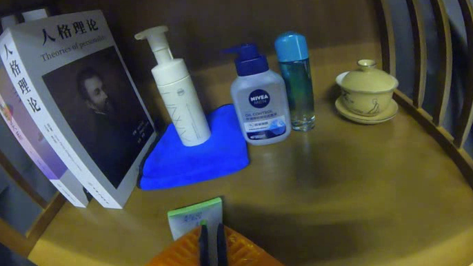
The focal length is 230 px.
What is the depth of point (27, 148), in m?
0.205
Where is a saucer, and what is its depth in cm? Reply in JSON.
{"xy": [362, 119], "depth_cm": 23.4}
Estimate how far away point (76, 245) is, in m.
0.206
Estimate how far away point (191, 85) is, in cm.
26.7
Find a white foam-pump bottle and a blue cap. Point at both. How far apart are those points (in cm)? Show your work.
White foam-pump bottle: at (177, 89), depth: about 25.4 cm
Blue cap: at (291, 48), depth: about 20.5 cm
Gap in the image plane: about 12.9 cm
Depth gap = 25.4 - 20.5 = 4.9 cm
Total distance = sqrt(gap in the image plane^2 + depth gap^2) = sqrt(12.9^2 + 4.9^2) = 13.8 cm
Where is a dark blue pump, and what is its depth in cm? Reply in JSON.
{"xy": [258, 100], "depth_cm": 23.4}
